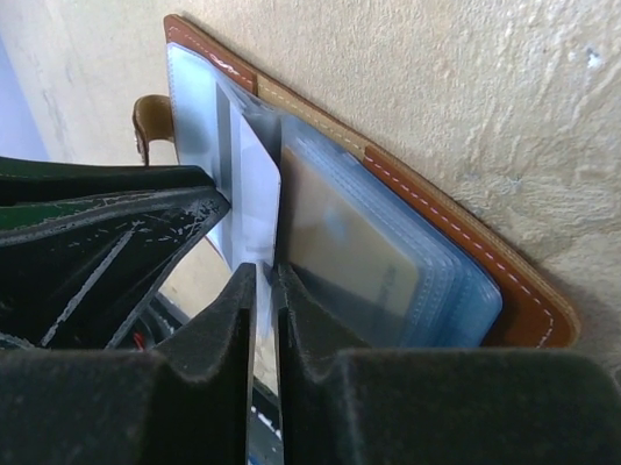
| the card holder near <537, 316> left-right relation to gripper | Right |
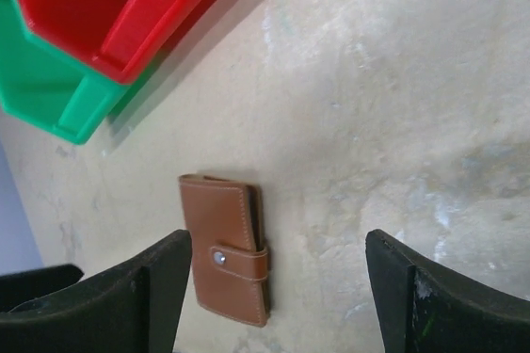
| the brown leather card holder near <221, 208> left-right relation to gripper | Left |
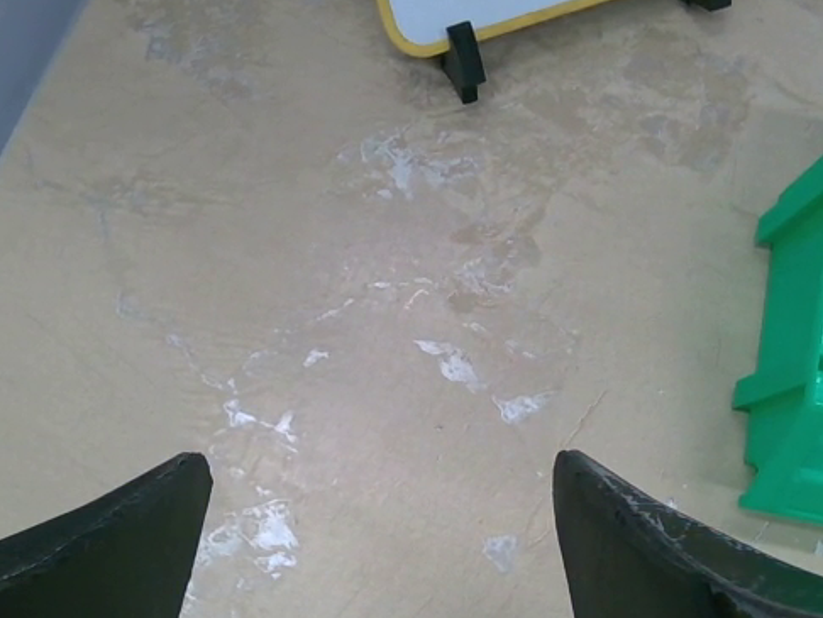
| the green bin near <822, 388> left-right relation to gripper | Right |
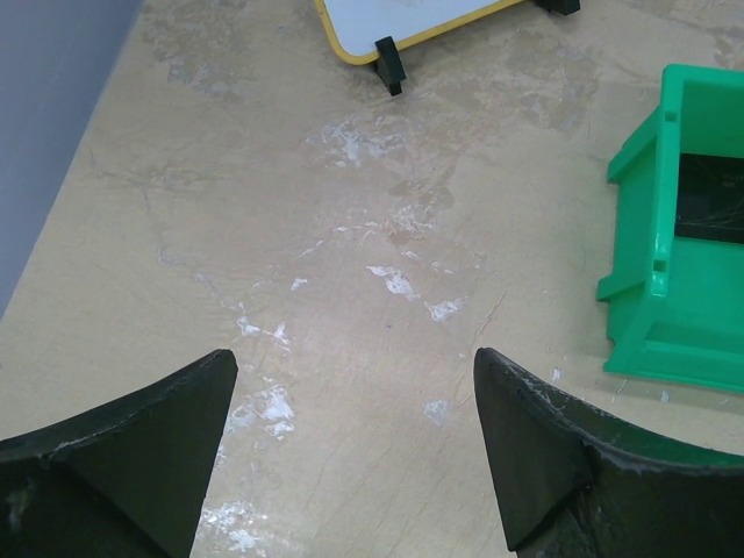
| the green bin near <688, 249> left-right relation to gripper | Right |
